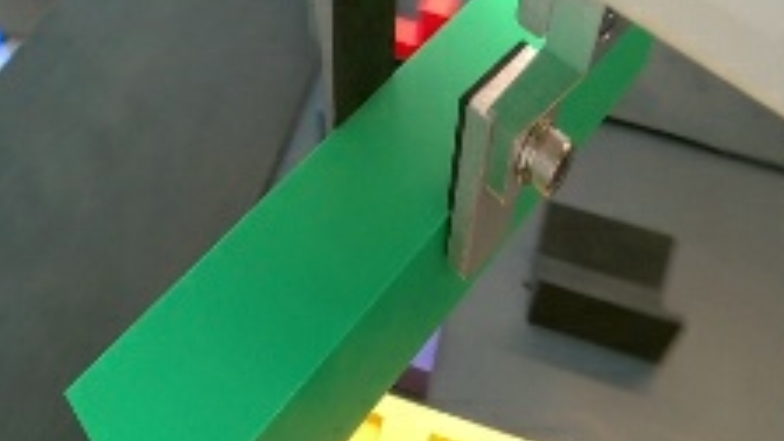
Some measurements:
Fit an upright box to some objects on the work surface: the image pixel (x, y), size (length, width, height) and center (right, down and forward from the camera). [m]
1. black plastic block: [600, 281]; [0.117, 0.090, 0.047]; [0.189, 0.053, 0.491] m

